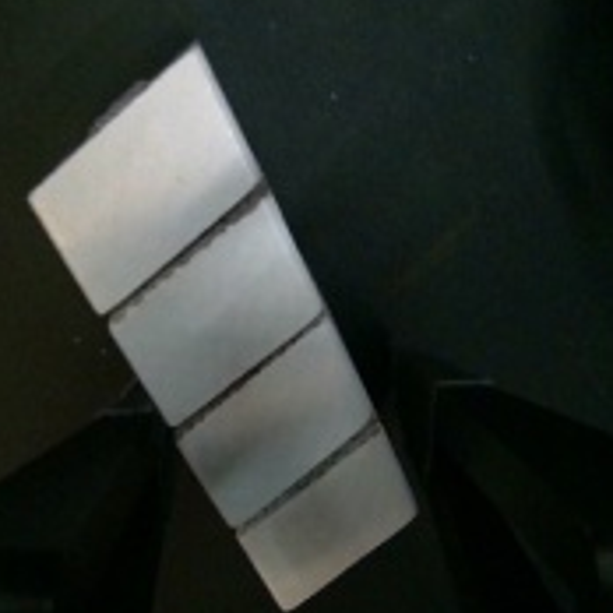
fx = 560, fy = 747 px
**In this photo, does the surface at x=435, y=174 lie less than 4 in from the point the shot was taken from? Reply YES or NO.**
NO

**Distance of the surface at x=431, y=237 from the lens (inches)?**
5.9

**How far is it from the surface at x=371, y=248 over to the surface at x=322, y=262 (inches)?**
0.5

